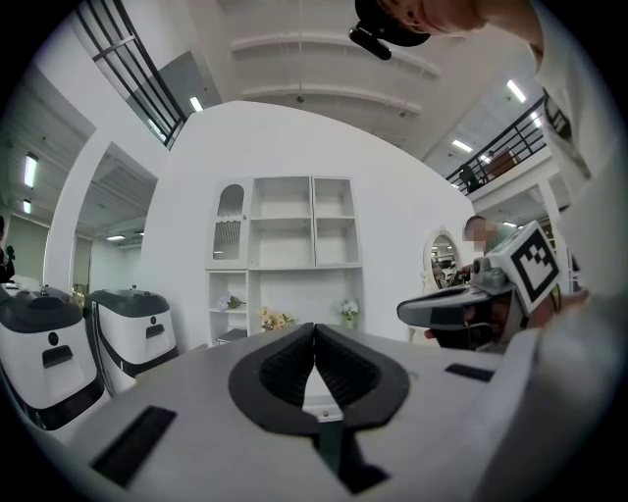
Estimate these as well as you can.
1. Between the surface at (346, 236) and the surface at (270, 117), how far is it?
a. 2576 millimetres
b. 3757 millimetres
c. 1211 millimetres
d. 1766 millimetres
d
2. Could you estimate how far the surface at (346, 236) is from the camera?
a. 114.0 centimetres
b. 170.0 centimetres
a
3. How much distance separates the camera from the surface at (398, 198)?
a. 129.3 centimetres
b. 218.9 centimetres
a
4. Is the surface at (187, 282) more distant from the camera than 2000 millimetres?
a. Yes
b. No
b
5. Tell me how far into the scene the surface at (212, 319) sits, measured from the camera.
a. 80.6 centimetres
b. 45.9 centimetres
a
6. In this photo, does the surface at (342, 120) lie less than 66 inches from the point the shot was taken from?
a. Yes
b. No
b
